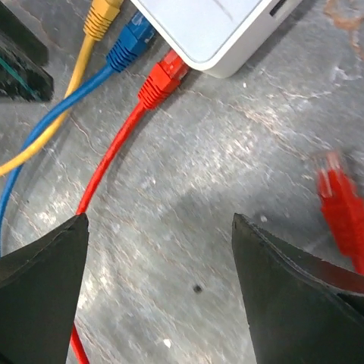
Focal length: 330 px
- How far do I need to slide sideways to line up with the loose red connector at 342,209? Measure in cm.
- Roughly 7cm right.
